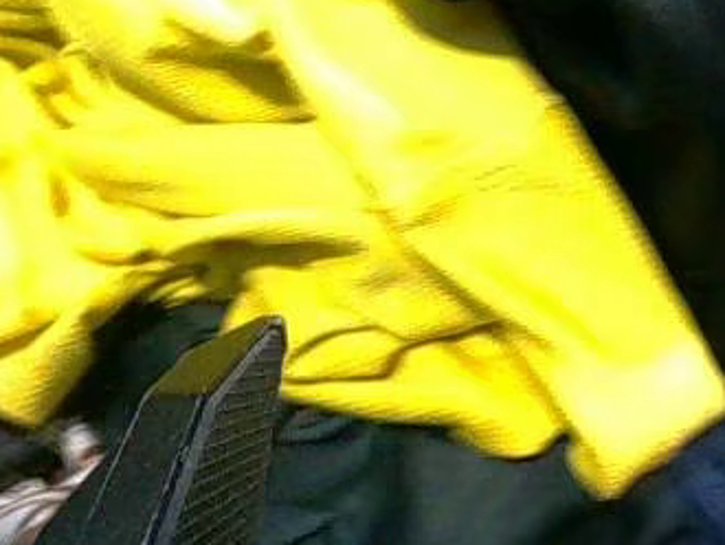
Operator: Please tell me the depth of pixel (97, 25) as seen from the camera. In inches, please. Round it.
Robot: 7 inches from the camera.
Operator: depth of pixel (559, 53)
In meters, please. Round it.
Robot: Looks like 0.16 meters.
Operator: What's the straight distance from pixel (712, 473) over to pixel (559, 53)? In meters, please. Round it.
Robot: It comes to 0.09 meters.
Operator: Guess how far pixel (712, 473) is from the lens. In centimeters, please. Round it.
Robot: About 18 centimeters from the camera.
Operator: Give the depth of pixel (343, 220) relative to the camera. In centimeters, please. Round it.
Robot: Looks like 18 centimeters.
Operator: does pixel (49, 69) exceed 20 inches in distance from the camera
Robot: Nope
